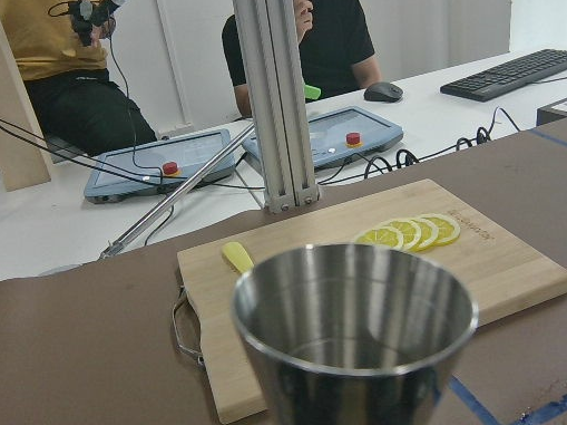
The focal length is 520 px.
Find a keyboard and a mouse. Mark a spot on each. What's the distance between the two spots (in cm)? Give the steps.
Keyboard: at (519, 71), depth ≈ 135.5 cm
Mouse: at (383, 92), depth ≈ 133.8 cm
Difference in the image plane ≈ 36.2 cm
Depth difference = 135.5 - 133.8 = 1.7 cm
Straight-line distance = √(difference in the image plane² + depth difference²) = √(36.2² + 1.7²) = 36.2 cm
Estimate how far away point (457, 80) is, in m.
1.36
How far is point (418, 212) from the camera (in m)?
0.59
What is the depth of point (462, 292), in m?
0.20
